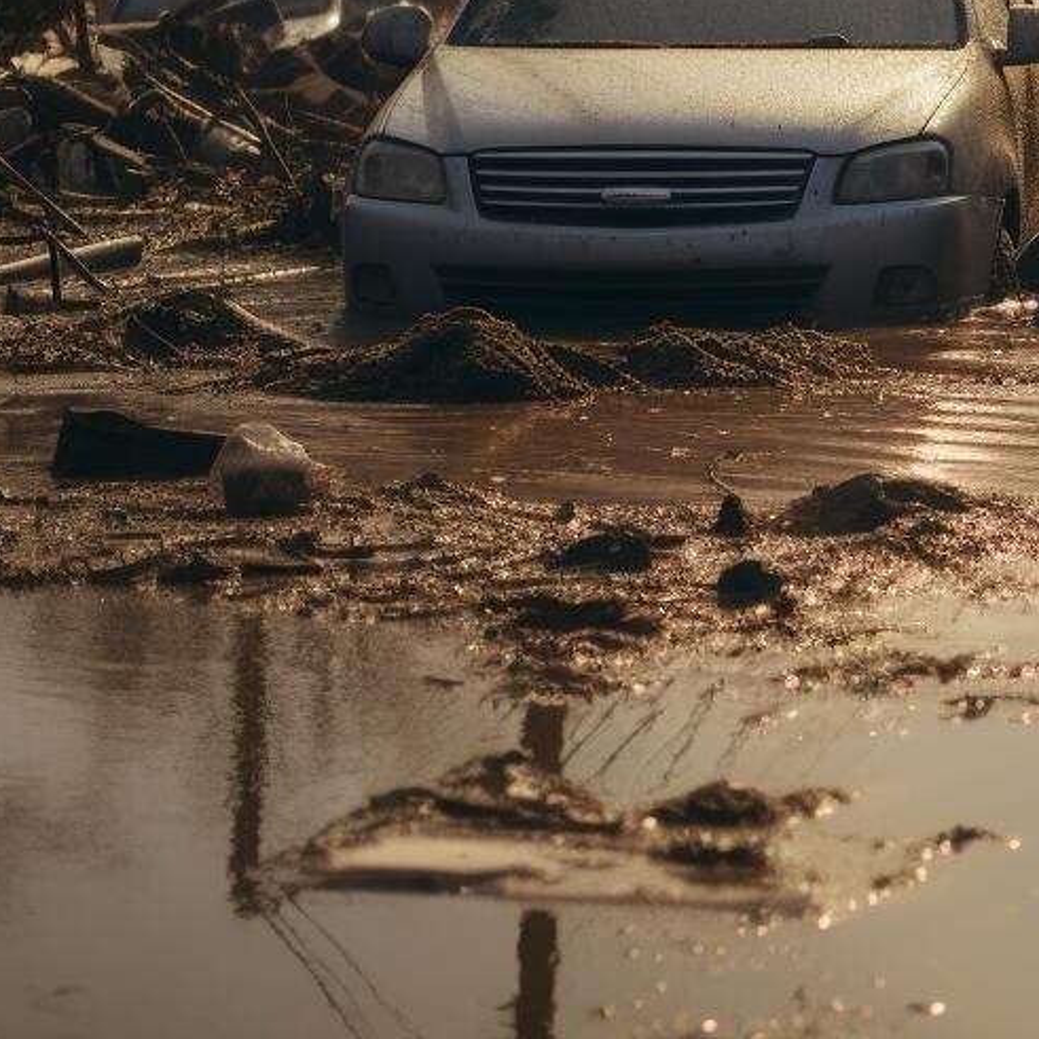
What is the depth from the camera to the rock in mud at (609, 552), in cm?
738.7
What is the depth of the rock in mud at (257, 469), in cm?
808.6
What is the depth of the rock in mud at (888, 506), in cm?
790.6
